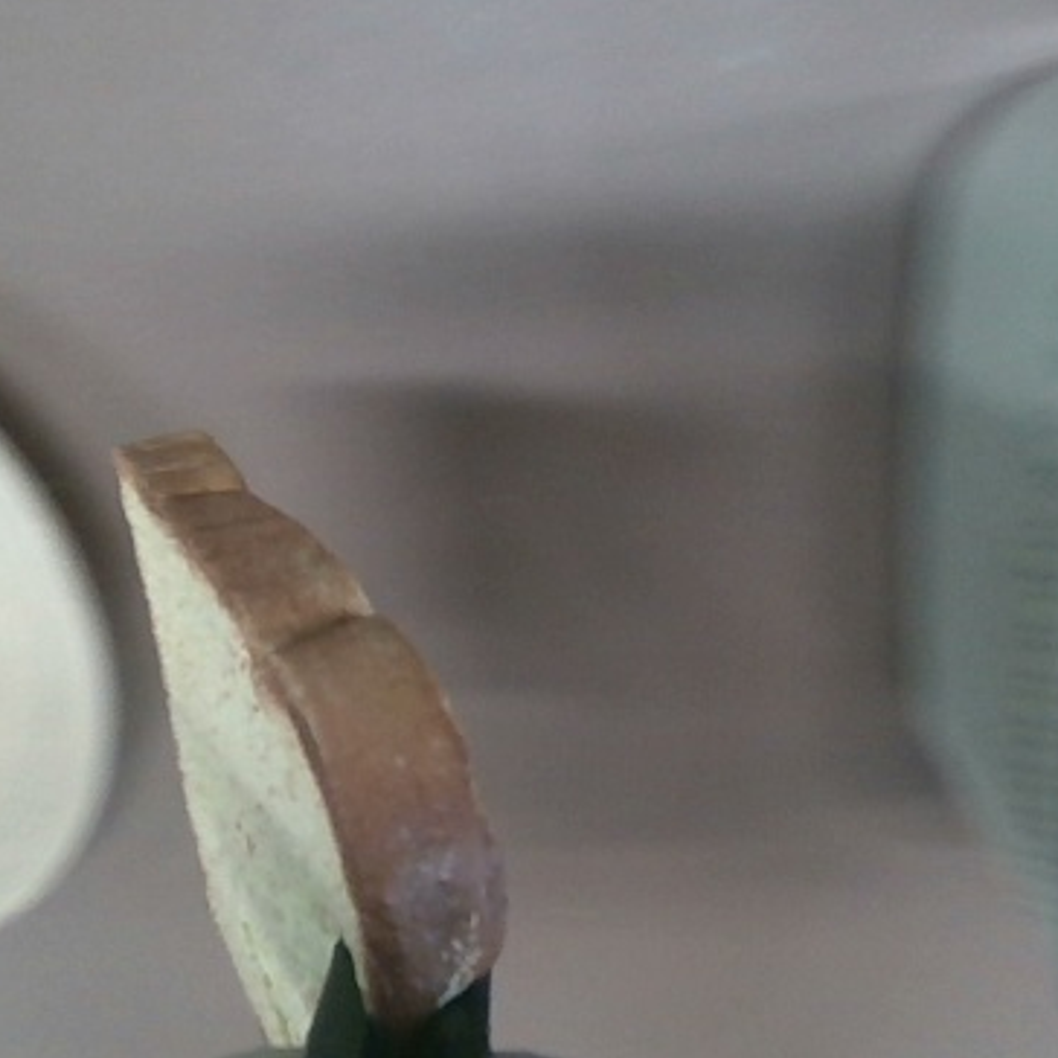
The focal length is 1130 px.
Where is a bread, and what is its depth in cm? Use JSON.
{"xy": [326, 777], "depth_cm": 13.0}
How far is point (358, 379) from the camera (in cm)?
40.6
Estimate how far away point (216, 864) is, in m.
0.19
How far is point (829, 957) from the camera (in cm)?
48.8
